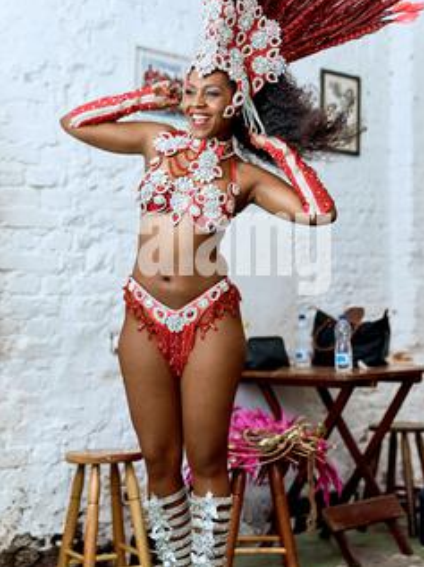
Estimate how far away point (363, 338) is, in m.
4.750
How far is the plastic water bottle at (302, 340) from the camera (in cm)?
491.8
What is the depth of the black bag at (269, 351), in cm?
448.8
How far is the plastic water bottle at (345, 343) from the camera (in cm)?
453.5
